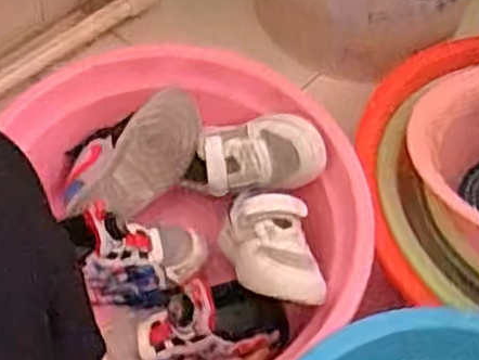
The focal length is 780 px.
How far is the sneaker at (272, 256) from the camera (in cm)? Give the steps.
Opposite edges: (279, 193), (279, 301)
Physical size across the view: about 9.9 cm
Size in the image = 301 - 193 = 108 px
Depth = focal length * physical size / size in the image = 780 * 9.9 / 108 = 71.5 cm
